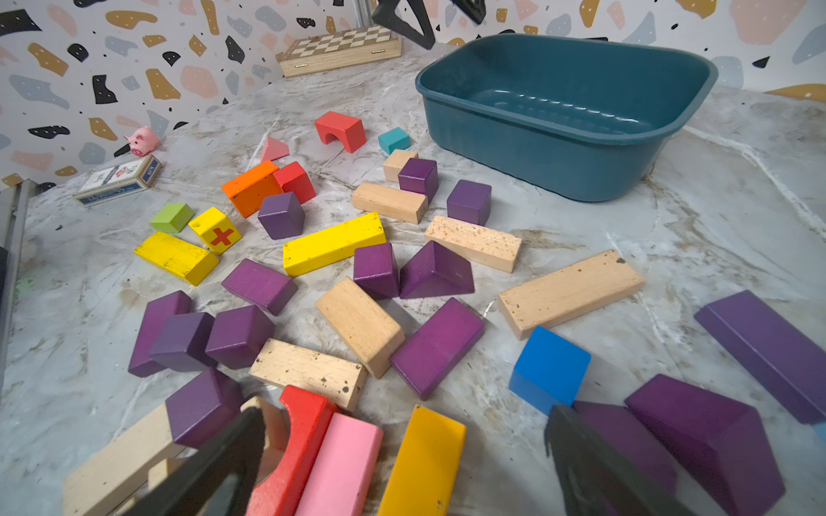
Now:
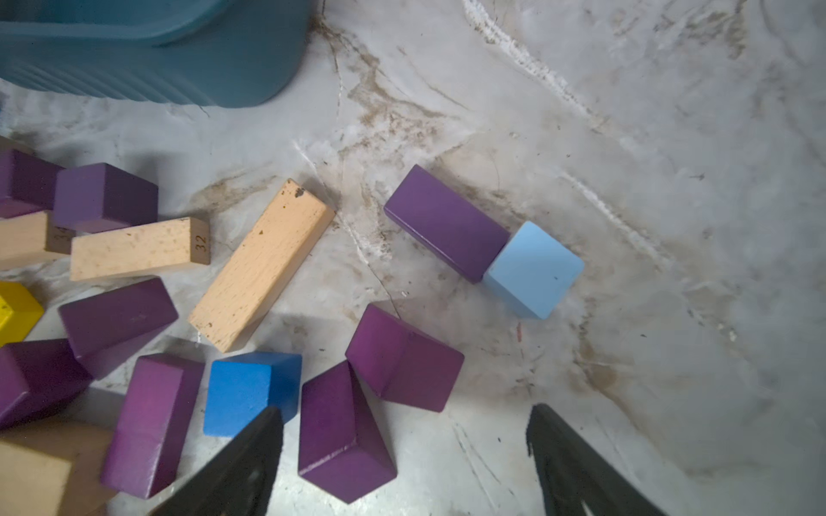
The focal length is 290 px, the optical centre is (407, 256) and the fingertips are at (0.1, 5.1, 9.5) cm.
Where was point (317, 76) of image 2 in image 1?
[636, 205]
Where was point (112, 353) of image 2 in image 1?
[428, 286]
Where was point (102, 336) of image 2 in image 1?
[441, 270]
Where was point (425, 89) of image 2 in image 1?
[747, 248]
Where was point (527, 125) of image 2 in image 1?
out of view
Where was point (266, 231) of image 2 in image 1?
[584, 271]
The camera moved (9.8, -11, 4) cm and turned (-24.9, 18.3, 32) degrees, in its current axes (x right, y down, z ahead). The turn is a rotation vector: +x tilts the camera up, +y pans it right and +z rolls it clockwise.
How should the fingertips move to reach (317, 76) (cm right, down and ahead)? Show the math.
In image 1: (636, 205)
Lens distortion: small
With the camera's turn undone = (636, 205) rotated by (24.9, -18.3, -32) degrees = (456, -27)
Shift in x = 456 - 317 = 139 px
Pixels from centre = 456 - 407 = 49 px
Depth = (focal length × move right - pixels from centre × move ahead) / shift = (290 × 9.8 - 49 × 4) / 139 = (2842 - 196) / 139 = 2646 / 139 = 19.0 cm
Right of the camera ≈ -5.9 cm
Down from the camera ≈ -11.0 cm
From the fingertips = (right, down, depth) - fingertips = (-5.9, -11.0, 19.0) - (0.1, 5.1, 9.5) = (-6.0, -16.1, 9.5) cm
Would closing now pinch that exact spot? no
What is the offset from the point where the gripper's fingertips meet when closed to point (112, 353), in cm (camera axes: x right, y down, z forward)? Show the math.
In image 1: (428, 286)
Lens distortion: small
With the camera's turn undone = (428, 286) rotated by (24.9, -18.3, -32) degrees = (313, 171)
Shift in x = 313 - 112 = 201 px
Pixels from centre = 313 - 407 = -94 px
Depth = (focal length × move right - pixels from centre × move ahead) / shift = (290 × 9.8 - (-94) × 4) / 201 = (2842 - (-376)) / 201 = 3218 / 201 = 16.0 cm
Right of the camera ≈ -16.3 cm
Down from the camera ≈ 5.0 cm
From the fingertips = (right, down, depth) - fingertips = (-16.3, 5.0, 16.0) - (0.1, 5.1, 9.5) = (-16.4, -0.1, 6.5) cm
Would closing now pinch that exact spot? no
